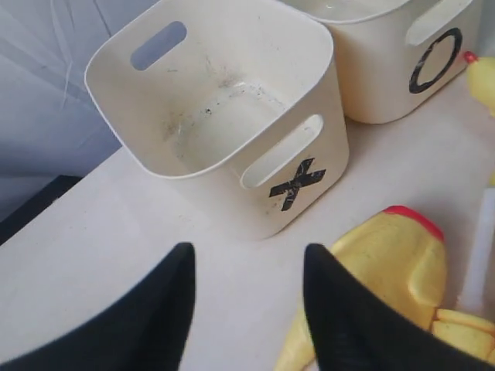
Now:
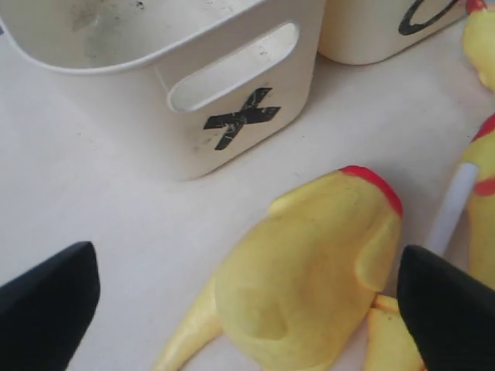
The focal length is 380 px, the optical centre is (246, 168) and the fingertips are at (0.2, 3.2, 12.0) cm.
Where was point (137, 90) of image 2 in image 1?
[219, 180]
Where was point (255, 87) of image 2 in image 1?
[301, 160]
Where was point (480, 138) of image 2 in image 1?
out of view
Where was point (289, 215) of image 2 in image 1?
[346, 252]
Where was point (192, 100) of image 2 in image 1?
[257, 178]
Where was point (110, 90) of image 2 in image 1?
[202, 184]
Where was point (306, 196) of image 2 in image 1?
[357, 236]
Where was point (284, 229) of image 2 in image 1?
[342, 262]
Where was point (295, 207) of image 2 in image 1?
[349, 245]
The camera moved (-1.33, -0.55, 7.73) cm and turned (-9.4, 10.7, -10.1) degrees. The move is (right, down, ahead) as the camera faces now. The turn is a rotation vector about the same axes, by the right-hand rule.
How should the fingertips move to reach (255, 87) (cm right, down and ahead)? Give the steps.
Match in image 1: (301, 160)
Lens distortion: small
Corrected for the turn = (301, 160) rotated by (9.4, -10.7, 10.1) degrees = (236, 101)
Shift in x = 236 - 255 = -19 px
Pixels from centre = 236 - 246 = -10 px
Depth = (focal length * move right - pixels from centre * move ahead) / shift = (380 * (-1.33) - (-10) * 7.73) / (-19) = (-505.4 - (-77.3)) / (-19) = -428.1 / (-19) = 22.5 cm
Right of the camera = (x - centre x) * depth / focal length = (255 - 246) * 22.5 / 380 = 0.5 cm
Down from the camera = (y - centre y) * depth / focal length = (87 - 168) * 22.5 / 380 = -4.8 cm
Offset = (right, down, depth) - fingertips = (0.5, -4.8, 22.5) - (0.2, 3.2, 12.0) = (0.3, -8.0, 10.5) cm
Is that point where the fingertips would close? no
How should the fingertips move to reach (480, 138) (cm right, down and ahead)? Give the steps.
Match in image 1: out of view, so can't triangulate
Depth by eye ≈ 25.9 cm
Right of the camera ≈ 15.7 cm
Down from the camera ≈ -2.0 cm
Offset = (right, down, depth) - fingertips = (15.7, -2.0, 25.9) - (0.2, 3.2, 12.0) = (15.5, -5.2, 13.9) cm
Is that point where the fingertips would close? no
